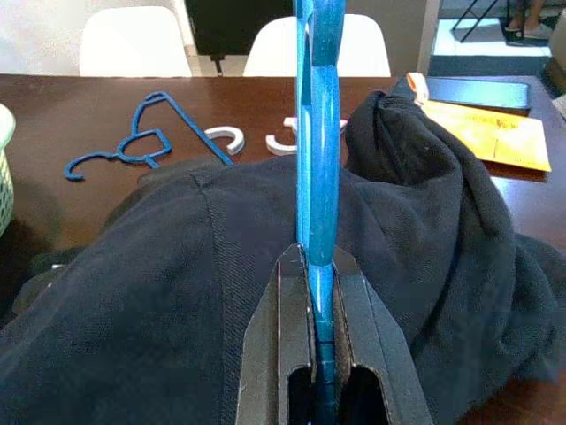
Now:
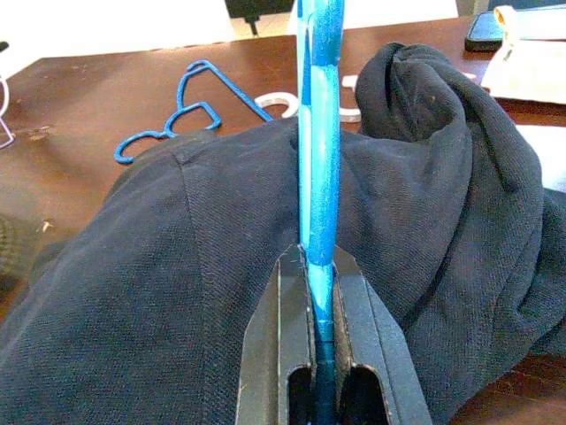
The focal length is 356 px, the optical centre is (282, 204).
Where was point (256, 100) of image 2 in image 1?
[207, 131]
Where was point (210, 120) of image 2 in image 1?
[162, 146]
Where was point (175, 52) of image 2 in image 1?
[135, 82]
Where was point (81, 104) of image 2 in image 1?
[34, 121]
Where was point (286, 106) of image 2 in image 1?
[232, 139]
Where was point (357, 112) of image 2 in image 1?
[292, 148]
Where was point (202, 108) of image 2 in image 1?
[155, 135]
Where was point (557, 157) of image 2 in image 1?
hidden
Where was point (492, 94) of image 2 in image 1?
hidden
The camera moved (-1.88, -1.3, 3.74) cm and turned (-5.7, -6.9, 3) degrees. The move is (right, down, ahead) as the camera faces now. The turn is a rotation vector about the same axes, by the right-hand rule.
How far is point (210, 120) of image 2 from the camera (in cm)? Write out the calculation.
Same point in image 1: (162, 146)
Lens distortion: small
Corrected for the turn = (162, 146) rotated by (5.7, 6.9, -3) degrees = (202, 117)
Shift in x = 202 - 210 = -8 px, too small to triangulate
Depth by eye ≈ 43.2 cm
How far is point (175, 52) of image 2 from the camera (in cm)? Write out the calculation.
Same point in image 1: (135, 82)
Lens distortion: small
Corrected for the turn = (135, 82) rotated by (5.7, 6.9, -3) degrees = (172, 54)
Shift in x = 172 - 175 = -3 px, too small to triangulate
Depth by eye ≈ 65.8 cm
